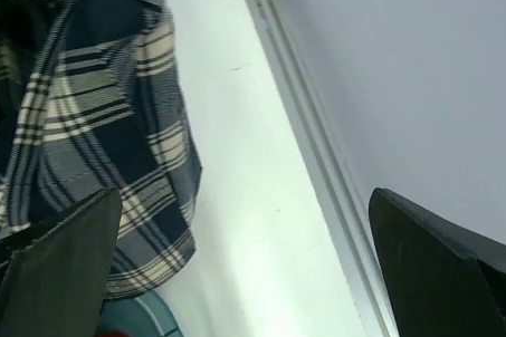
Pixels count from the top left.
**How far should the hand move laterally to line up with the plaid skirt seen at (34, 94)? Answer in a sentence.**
My estimate is 11.0 centimetres to the left.

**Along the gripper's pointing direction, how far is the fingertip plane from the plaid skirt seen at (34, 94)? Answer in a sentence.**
The plaid skirt seen at (34, 94) is 8.4 centimetres ahead.

